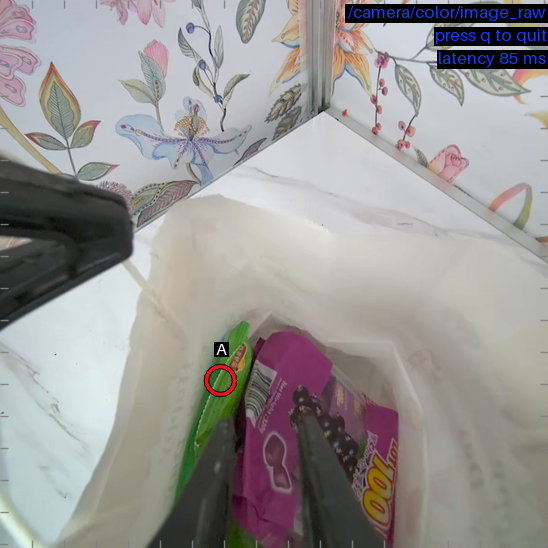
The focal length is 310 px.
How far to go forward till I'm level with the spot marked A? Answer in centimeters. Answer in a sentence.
It's 10.0 centimeters.

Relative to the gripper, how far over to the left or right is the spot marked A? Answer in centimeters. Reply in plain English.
3.3 centimeters to the left to line up with the spot marked A.

